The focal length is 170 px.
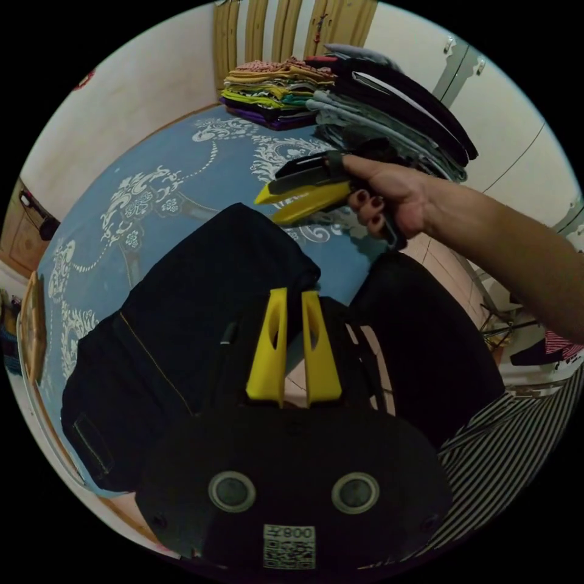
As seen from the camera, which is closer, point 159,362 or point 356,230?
point 159,362

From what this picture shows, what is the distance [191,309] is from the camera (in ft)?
0.65

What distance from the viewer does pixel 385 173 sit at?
0.447ft

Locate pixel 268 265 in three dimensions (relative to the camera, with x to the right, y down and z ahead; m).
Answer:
(-0.034, -0.041, 0.216)

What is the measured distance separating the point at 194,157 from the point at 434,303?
589 millimetres

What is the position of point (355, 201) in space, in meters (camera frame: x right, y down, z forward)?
(0.071, -0.112, 0.174)

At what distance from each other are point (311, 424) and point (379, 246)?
296 millimetres

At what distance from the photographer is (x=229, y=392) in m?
0.06

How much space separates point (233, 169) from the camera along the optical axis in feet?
0.95

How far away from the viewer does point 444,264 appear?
926mm

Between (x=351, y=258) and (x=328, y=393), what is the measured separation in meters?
0.23

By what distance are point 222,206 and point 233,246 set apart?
0.11 metres

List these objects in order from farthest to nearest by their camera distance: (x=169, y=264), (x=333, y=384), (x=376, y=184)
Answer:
(x=169, y=264) > (x=376, y=184) > (x=333, y=384)

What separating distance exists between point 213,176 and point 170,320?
11.77 inches

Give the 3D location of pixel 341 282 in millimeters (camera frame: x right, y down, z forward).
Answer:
(69, -22, 246)

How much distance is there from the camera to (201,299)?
0.20 metres

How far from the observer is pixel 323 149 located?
0.34 meters

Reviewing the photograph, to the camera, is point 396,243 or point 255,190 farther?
point 255,190

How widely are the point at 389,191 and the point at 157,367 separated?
1.150ft

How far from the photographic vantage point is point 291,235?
0.25 m

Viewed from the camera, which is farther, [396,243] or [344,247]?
[344,247]

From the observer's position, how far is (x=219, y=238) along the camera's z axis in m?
0.22

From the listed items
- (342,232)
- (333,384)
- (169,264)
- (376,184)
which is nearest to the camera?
(333,384)
